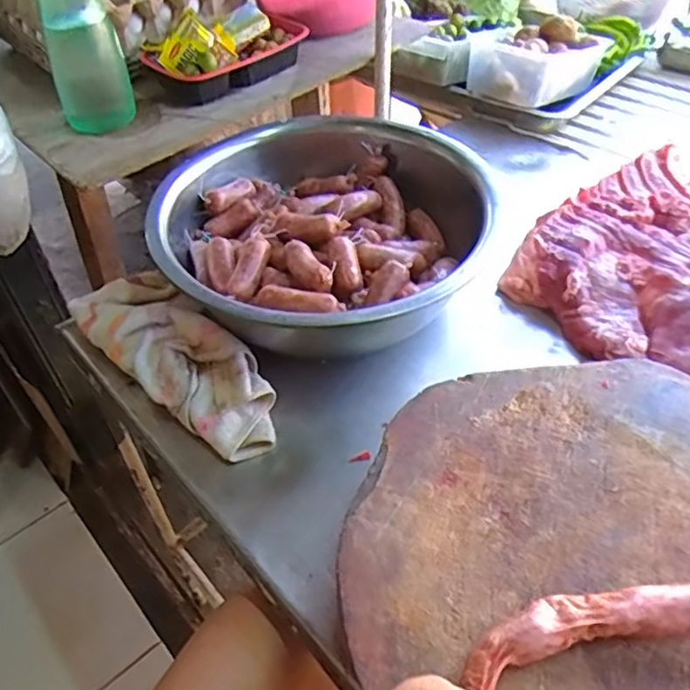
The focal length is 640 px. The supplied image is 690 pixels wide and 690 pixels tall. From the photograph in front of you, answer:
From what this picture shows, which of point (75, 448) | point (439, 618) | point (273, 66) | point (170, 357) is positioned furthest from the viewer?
point (75, 448)

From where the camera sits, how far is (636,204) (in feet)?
2.59

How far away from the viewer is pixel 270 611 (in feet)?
1.72

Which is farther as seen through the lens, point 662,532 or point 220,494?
point 220,494

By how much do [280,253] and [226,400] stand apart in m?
0.17

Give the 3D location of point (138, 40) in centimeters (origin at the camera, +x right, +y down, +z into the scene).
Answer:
(-28.4, -41.9, 86.4)

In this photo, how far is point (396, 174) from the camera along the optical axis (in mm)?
852

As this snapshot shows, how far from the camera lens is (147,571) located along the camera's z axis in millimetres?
1263

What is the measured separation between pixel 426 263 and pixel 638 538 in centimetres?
36.1

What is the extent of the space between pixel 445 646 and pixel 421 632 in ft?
0.05

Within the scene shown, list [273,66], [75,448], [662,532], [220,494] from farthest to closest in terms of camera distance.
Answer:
[75,448]
[273,66]
[220,494]
[662,532]

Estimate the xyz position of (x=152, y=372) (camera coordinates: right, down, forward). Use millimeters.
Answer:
(-198, 28, 644)

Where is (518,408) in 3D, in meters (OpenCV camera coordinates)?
(0.139, 0.051, 0.526)

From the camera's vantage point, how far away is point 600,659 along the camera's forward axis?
15.35 inches

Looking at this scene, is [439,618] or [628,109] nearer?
[439,618]

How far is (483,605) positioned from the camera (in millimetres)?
416

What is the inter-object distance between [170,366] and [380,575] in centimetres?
32.2

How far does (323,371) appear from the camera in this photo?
2.232 feet

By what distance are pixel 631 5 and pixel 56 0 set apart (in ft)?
3.40

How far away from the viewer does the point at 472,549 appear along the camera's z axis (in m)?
0.44

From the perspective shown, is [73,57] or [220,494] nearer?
[220,494]

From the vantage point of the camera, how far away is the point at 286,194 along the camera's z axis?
0.83m

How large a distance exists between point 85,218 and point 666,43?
1035 mm
